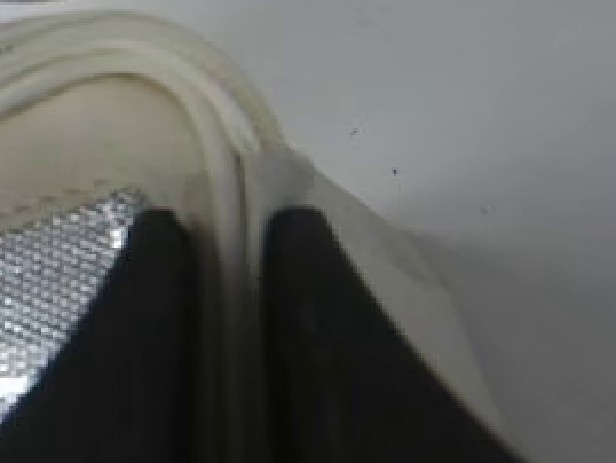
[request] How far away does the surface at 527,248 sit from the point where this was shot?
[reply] It's about 243 mm away.
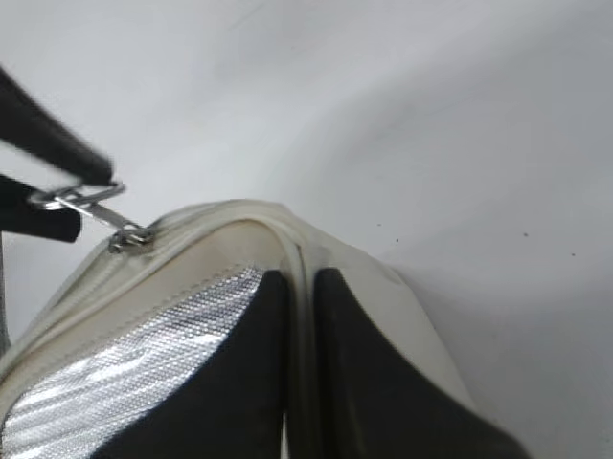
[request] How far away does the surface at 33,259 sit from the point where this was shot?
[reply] It's about 373 mm away.
